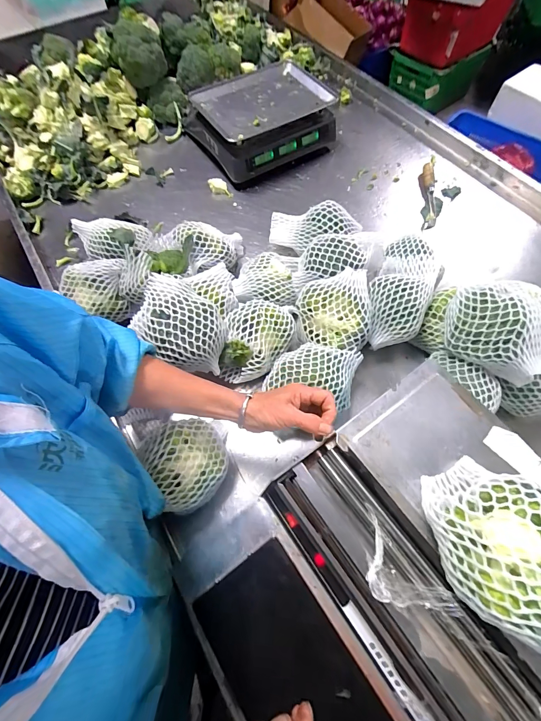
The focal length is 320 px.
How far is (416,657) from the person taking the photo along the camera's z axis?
12.21 inches

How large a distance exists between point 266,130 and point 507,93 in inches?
65.50

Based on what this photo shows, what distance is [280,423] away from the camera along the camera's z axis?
15.26 inches

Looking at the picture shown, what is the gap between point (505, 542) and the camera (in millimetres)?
269

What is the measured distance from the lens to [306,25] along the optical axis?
68.69 inches

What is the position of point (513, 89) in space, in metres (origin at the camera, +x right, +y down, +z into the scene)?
(1.198, -1.339, 1.590)

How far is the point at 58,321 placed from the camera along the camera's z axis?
0.246 metres

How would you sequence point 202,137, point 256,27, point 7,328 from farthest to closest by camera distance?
point 256,27 → point 202,137 → point 7,328

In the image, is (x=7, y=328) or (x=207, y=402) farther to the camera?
(x=207, y=402)

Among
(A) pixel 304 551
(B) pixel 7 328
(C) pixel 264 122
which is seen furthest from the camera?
(C) pixel 264 122

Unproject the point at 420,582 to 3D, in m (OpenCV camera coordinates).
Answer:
(0.154, 0.229, 0.336)

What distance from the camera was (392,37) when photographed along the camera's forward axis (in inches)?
79.92

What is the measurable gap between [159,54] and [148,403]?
978 mm

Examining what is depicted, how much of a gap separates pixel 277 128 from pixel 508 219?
0.594 m

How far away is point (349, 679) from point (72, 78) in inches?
50.83

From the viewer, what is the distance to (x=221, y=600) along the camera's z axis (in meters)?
0.389

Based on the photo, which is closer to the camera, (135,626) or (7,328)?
(7,328)

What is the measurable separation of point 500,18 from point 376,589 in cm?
286.1

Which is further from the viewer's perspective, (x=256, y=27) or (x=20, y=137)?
(x=256, y=27)

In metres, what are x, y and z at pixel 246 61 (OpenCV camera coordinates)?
(-0.075, -0.940, 1.005)

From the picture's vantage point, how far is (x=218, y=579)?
0.396 metres

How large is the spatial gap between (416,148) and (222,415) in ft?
3.126

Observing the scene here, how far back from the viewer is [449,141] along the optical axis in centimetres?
88.0
